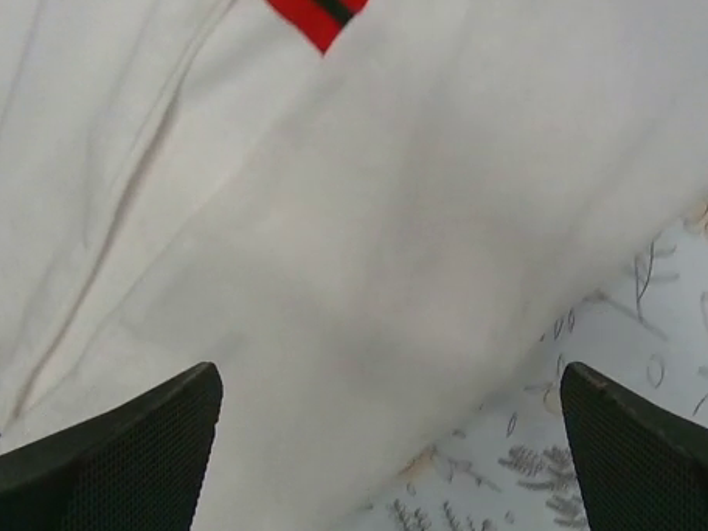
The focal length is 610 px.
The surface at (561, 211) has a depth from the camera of 19.8 centimetres.
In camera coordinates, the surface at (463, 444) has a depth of 21.7 centimetres.
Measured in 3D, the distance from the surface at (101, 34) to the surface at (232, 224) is 9.0 centimetres.
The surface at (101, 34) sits 24.5 centimetres from the camera.
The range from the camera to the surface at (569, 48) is 19.2 centimetres.
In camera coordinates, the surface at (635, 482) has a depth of 9.8 centimetres.
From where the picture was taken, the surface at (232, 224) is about 23.7 centimetres away.
